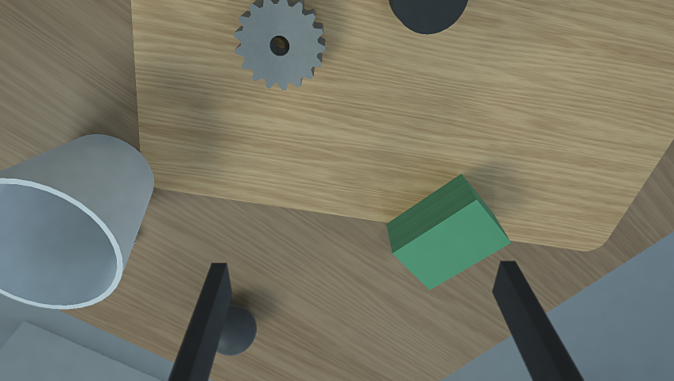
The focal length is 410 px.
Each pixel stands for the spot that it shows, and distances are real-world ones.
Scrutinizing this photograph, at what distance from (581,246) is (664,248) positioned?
3.669 ft

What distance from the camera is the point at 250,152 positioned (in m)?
0.280

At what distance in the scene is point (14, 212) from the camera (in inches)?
9.68

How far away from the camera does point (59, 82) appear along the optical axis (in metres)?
0.255

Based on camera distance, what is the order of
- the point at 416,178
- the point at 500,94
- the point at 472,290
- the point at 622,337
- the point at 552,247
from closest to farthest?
the point at 500,94 → the point at 416,178 → the point at 552,247 → the point at 472,290 → the point at 622,337

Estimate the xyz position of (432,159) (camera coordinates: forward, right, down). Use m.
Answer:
(0.285, 0.066, -0.021)

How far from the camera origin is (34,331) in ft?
4.151

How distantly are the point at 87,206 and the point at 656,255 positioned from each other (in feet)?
4.706

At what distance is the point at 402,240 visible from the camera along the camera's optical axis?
285 millimetres

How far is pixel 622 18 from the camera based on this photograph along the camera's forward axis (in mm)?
240

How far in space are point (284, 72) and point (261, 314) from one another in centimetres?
22.1

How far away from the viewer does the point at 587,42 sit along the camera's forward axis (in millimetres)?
247

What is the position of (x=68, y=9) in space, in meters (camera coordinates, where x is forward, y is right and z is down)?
(0.233, -0.152, -0.103)

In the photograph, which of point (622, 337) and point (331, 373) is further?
point (622, 337)

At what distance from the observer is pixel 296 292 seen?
0.349 meters

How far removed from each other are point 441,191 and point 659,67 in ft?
0.499
